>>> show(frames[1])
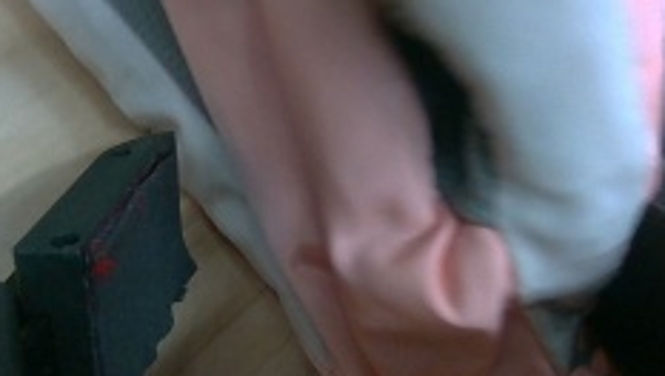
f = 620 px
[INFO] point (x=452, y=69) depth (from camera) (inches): 3
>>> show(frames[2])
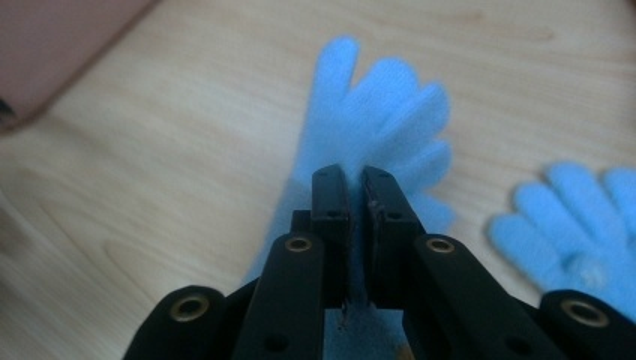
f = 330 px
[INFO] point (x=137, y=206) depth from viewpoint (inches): 7
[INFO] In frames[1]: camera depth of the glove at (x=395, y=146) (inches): 3
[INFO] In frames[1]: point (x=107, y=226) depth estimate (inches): 3
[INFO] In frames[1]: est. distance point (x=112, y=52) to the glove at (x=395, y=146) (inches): 2
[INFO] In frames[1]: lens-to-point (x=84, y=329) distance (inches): 3
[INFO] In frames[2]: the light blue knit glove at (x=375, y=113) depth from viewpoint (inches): 4
